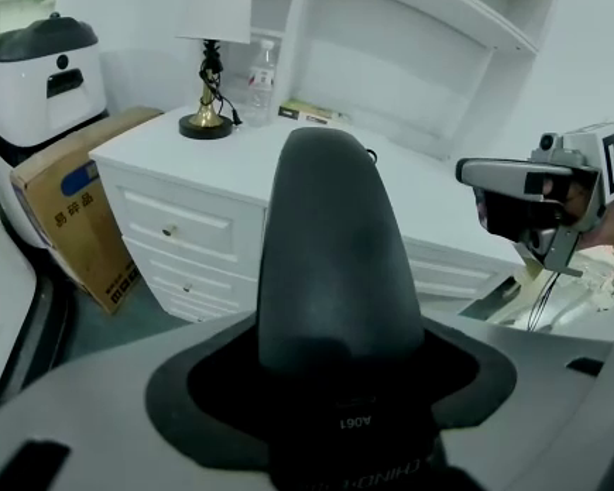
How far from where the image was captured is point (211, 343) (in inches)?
2.90

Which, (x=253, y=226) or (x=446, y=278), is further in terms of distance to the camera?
(x=446, y=278)

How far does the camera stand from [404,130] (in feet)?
2.286

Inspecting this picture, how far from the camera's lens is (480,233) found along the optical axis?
408 millimetres

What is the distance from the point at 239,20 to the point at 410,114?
67.3cm

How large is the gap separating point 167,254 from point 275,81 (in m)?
0.531

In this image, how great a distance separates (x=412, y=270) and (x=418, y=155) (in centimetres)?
53.0

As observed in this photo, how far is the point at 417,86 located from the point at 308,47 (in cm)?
42.8

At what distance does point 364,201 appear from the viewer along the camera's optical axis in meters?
0.094

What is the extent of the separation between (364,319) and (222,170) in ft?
1.210

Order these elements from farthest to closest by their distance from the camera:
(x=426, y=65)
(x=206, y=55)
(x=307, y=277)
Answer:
1. (x=426, y=65)
2. (x=206, y=55)
3. (x=307, y=277)

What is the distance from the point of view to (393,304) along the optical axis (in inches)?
3.04

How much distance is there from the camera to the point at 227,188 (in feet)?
1.067

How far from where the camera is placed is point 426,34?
17.33 inches

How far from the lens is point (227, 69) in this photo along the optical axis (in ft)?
1.982

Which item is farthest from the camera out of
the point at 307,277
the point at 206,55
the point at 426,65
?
the point at 426,65

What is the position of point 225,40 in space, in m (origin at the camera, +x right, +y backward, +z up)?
(-0.173, -0.288, 0.387)

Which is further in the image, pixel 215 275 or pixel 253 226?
pixel 215 275

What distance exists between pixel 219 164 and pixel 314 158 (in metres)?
0.329

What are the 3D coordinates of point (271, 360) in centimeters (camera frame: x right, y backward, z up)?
(-1.2, -7.0, -3.9)

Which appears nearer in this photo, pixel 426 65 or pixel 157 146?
pixel 157 146

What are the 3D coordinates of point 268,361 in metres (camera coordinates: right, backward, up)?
(-0.013, -0.070, -0.040)

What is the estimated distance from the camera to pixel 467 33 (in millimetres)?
378
